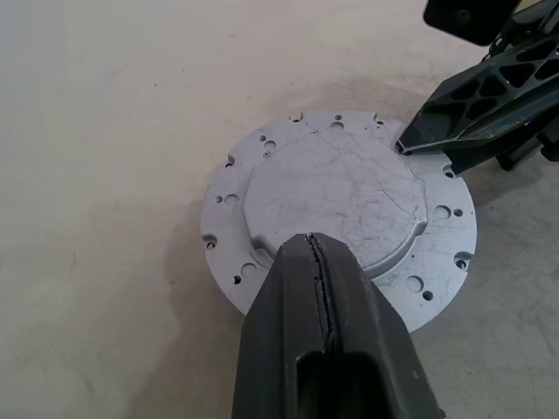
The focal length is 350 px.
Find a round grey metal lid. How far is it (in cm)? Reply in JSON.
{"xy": [325, 172], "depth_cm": 12.2}
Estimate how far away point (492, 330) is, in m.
0.13
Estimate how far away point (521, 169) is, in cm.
17.3
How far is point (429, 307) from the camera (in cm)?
9.9
